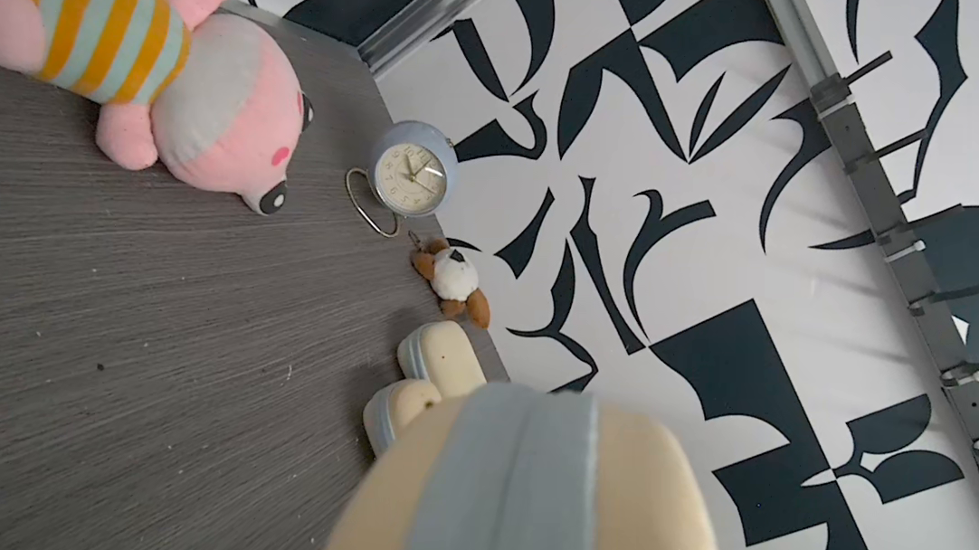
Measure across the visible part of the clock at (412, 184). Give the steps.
Real size ≈ 8.2 cm
Edges: (372, 149), (437, 207)
Size in pixels = √((437 - 372)² + (207 - 149)²) = 87 px
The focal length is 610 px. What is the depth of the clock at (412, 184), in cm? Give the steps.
Distance from the camera = focal length × real size / size in pixels = 610 × 8.2 / 87 = 57.5 cm
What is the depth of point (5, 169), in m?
0.324
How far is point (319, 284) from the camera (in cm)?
51.2
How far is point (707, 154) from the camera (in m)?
0.700
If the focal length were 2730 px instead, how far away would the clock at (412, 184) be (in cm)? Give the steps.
Distance from the camera = focal length × real size / size in pixels = 2730 × 8.2 / 87 = 257.3 cm
